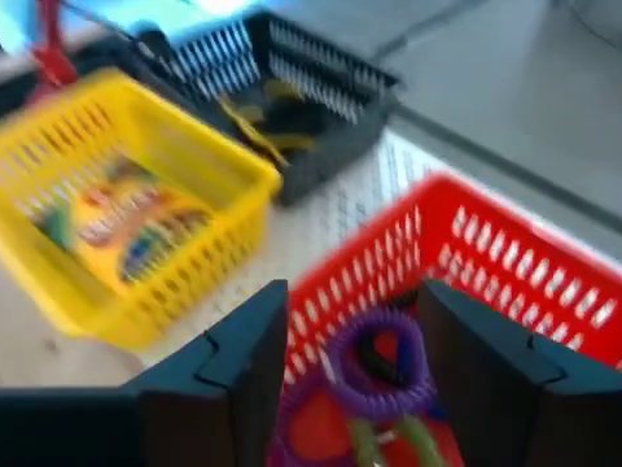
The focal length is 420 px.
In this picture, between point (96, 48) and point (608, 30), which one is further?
point (608, 30)

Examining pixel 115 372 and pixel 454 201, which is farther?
pixel 115 372

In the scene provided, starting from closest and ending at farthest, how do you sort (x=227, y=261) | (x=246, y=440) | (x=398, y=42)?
(x=246, y=440), (x=227, y=261), (x=398, y=42)

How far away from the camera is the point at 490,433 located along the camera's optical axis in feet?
0.235

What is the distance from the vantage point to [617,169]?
1560 mm

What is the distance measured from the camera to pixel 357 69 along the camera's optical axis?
0.278m

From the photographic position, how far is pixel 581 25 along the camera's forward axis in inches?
86.96

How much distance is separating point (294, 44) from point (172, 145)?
12.0 centimetres

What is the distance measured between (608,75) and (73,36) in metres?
2.219

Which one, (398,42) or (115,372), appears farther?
(398,42)

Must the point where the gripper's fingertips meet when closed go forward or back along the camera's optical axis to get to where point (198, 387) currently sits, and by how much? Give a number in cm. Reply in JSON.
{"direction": "back", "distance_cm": 5.0}

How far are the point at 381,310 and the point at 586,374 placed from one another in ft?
0.468

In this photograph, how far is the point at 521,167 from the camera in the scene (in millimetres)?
1595

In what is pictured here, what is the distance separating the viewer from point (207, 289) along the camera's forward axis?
0.226 metres

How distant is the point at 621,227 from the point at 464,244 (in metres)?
1.533

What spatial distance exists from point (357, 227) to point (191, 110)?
0.433 ft

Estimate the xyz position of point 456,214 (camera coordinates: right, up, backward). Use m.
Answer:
(0.070, 0.009, -0.202)

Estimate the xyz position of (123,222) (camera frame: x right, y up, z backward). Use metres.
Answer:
(-0.107, 0.006, -0.245)

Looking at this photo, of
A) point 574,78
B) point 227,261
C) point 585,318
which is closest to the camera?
point 585,318

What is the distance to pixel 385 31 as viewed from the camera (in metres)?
2.276

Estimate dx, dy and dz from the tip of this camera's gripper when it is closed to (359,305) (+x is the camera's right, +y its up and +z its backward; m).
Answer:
(0.010, -0.016, -0.094)

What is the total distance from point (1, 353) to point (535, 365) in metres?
0.430

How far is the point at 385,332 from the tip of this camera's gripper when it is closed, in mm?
104

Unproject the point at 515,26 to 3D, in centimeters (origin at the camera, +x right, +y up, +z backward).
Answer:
(109.9, 111.3, -223.2)

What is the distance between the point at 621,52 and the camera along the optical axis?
6.655ft

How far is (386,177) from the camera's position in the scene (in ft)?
0.909

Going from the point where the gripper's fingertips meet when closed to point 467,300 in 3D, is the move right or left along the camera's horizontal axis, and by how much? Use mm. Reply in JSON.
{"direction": "right", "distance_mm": 20}
